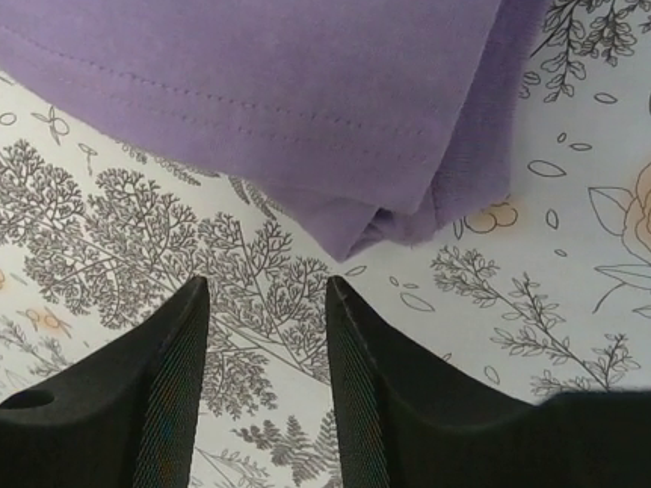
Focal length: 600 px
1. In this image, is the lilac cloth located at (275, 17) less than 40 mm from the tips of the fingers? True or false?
False.
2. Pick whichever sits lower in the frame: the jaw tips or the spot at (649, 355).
The spot at (649, 355).
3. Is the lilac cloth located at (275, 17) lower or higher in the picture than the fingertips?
Higher.
